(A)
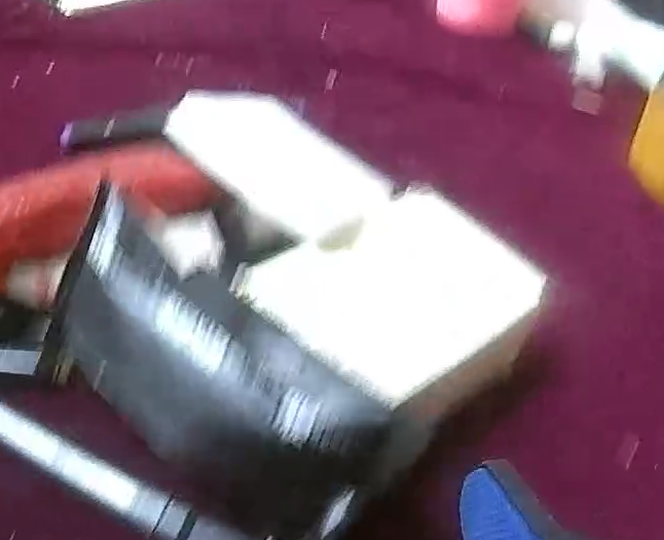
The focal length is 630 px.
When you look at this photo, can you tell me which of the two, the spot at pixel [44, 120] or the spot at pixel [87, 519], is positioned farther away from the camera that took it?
spot at pixel [44, 120]
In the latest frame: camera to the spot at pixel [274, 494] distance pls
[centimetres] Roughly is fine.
17
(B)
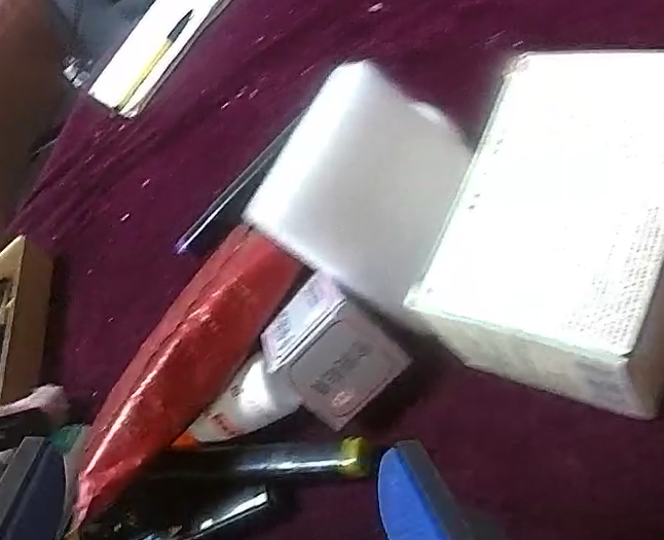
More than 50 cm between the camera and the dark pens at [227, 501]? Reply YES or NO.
NO.
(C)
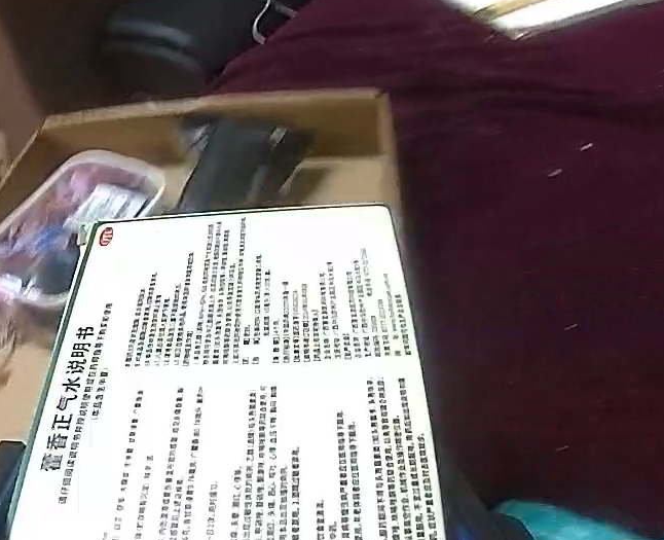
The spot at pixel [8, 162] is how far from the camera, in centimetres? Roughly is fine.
137
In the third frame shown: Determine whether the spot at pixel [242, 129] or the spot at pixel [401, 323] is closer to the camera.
spot at pixel [401, 323]
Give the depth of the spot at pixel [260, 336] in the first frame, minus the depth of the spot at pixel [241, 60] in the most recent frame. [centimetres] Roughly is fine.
-27
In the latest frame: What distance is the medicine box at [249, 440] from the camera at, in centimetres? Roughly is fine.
10
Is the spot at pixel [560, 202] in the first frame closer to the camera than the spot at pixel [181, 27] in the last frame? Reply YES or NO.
YES.
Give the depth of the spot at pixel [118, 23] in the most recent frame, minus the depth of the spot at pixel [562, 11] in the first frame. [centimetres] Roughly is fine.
67
